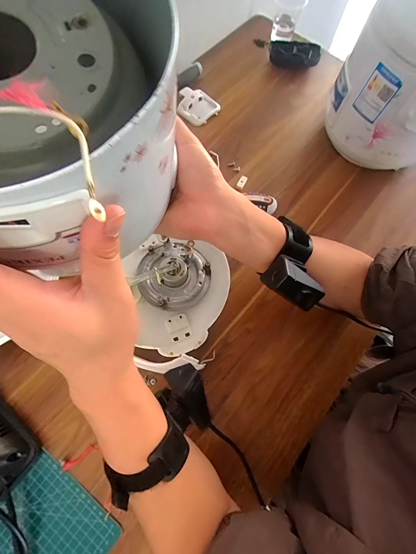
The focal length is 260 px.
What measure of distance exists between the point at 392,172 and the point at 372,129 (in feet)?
0.390

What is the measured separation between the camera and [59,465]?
1.093 feet

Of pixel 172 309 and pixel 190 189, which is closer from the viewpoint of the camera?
pixel 190 189

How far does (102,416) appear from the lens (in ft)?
0.621

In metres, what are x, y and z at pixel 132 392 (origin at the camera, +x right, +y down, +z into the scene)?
(-0.055, 0.084, 0.192)

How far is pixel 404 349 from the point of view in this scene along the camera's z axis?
293 millimetres

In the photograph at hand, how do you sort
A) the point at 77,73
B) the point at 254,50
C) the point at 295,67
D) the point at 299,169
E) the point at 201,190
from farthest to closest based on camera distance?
the point at 254,50
the point at 295,67
the point at 299,169
the point at 201,190
the point at 77,73

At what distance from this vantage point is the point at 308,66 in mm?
568

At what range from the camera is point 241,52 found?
62.8 cm

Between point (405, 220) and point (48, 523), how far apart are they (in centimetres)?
68.1

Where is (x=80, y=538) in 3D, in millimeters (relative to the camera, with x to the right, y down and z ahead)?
(-150, 309, 311)

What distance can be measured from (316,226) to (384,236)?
0.112 m

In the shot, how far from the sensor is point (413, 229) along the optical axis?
45.7 cm

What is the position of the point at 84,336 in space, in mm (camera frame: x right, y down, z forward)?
(-70, 34, 150)

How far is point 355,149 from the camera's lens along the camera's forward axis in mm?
452

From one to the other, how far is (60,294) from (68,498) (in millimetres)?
330

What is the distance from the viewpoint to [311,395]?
1.208ft

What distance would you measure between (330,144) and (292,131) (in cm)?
8.0

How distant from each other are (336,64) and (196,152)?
57.8 centimetres

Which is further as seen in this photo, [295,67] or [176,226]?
[295,67]

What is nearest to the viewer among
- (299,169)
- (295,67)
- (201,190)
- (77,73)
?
(77,73)

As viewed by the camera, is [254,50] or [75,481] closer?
[75,481]

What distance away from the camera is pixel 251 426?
0.355 meters
